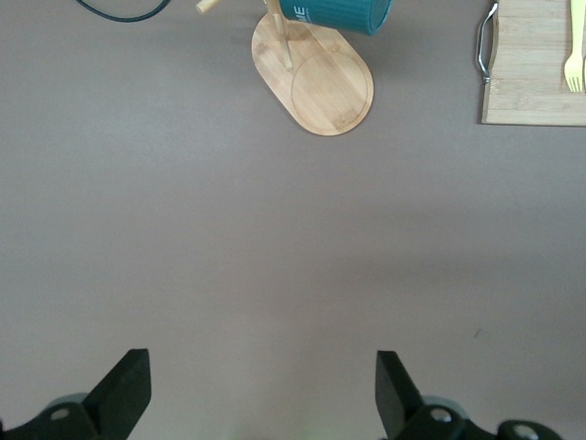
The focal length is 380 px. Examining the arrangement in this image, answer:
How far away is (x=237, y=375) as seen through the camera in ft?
2.24

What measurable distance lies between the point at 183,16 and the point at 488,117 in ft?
1.65

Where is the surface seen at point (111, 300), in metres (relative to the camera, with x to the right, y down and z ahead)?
(-0.321, 0.141, 0.664)

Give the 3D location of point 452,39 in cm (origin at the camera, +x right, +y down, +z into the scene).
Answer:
(24.7, -28.1, 60.2)

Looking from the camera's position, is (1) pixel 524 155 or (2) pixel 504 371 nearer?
(1) pixel 524 155

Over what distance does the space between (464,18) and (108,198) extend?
0.64m

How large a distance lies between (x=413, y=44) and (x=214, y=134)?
1.126 feet

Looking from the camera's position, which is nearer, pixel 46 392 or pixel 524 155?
pixel 524 155

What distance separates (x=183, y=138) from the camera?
0.62m

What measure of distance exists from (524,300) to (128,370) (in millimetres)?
707

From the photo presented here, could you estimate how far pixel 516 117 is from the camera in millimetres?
604

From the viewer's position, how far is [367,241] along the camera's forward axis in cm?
64.8

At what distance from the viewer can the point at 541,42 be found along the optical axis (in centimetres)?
58.7

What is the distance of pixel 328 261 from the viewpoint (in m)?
0.65

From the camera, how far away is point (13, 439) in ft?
0.33

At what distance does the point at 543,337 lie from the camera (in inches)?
26.42

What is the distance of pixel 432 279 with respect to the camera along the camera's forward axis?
0.66 m

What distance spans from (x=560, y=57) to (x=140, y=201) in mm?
698

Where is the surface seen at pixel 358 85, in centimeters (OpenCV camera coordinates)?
(10.2, -21.0, 60.4)

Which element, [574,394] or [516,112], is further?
[574,394]

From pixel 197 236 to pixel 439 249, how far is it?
1.347 ft
